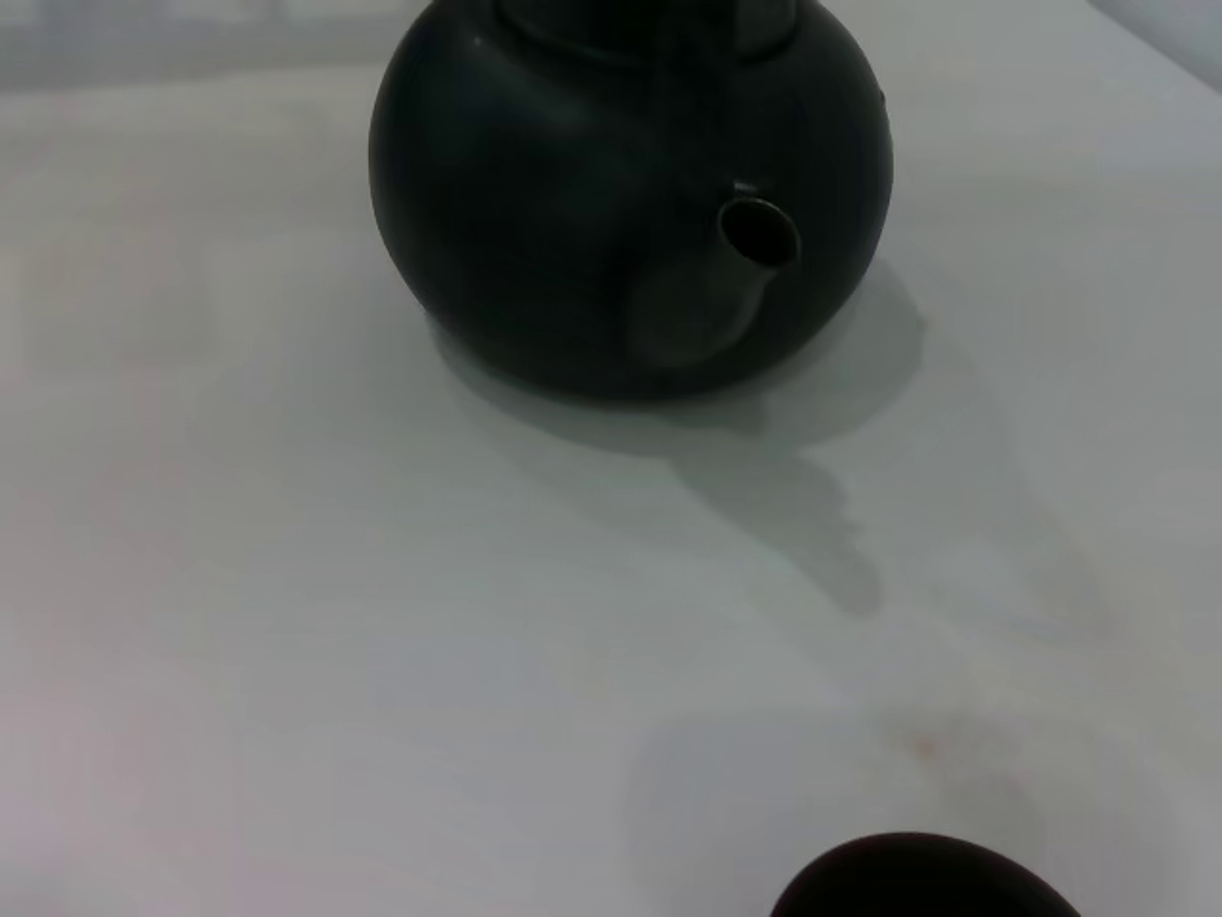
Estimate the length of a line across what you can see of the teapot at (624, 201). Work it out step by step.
Actual size ≈ 12.4 cm
Opposite edges: (373, 201), (888, 201)
Apparent size = 888 - 373 = 515 px
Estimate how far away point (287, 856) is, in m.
0.204
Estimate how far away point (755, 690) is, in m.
0.235
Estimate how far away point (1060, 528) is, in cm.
27.4
